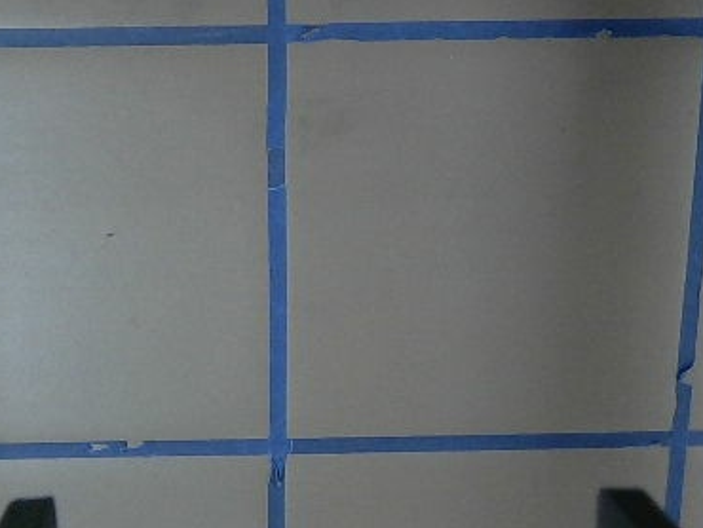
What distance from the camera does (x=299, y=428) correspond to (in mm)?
522

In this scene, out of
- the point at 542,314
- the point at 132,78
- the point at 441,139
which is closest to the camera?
the point at 132,78

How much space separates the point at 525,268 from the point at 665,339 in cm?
9.4

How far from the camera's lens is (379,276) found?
50.3 centimetres

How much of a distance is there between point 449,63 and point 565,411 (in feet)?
0.706

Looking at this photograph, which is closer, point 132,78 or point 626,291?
point 132,78

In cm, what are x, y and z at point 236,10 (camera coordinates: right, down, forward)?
(-6.0, -13.3, 45.3)

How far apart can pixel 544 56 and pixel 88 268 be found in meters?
0.274

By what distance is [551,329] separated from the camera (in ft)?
1.718

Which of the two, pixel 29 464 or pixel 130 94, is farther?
pixel 29 464

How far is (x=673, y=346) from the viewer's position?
536 millimetres

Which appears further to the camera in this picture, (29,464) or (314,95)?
(29,464)

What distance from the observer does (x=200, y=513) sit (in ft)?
1.737

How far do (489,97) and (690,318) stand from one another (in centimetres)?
17.6

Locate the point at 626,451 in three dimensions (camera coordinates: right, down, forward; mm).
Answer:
(160, 109, 550)

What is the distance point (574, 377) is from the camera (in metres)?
0.534

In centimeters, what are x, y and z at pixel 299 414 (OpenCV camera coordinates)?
(-3.1, 8.7, 51.9)

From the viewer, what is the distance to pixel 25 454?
1.661 feet

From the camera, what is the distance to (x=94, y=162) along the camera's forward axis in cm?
46.5

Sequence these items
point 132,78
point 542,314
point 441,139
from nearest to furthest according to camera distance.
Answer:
1. point 132,78
2. point 441,139
3. point 542,314

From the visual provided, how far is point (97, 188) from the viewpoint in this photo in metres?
0.470

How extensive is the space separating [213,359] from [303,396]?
2.21 inches

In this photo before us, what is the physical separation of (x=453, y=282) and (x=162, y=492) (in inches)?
8.28
